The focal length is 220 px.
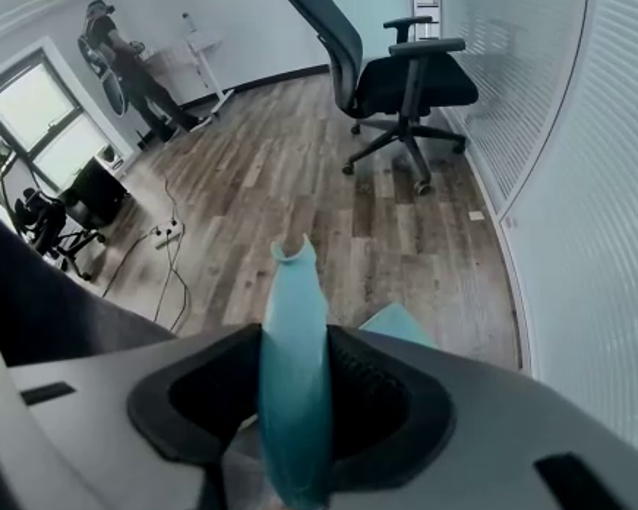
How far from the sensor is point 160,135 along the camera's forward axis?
6.502 feet

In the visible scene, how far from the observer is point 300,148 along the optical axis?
1.39 meters

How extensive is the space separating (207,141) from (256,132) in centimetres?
58.7

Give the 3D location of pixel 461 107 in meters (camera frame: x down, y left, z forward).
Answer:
(-0.841, -0.877, 1.011)

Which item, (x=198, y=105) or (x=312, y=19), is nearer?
(x=312, y=19)

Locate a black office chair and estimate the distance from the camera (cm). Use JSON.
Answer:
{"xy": [395, 75], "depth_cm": 74.0}

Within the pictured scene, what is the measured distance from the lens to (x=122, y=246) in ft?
4.23

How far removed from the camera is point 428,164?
1080 millimetres

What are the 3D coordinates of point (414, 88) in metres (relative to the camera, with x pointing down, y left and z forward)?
(-0.567, -0.351, 0.606)

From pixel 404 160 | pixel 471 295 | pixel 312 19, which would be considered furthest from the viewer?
pixel 404 160

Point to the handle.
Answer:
(296, 367)

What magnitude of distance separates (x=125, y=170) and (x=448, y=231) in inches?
129.31

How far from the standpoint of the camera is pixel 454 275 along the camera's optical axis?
794 mm

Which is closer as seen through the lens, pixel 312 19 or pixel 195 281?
pixel 312 19

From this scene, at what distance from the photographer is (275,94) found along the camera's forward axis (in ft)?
6.58

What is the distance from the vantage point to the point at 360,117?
0.92 meters

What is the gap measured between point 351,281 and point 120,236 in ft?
5.85

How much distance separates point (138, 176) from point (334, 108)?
2.15 m

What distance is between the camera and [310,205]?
1.12 m
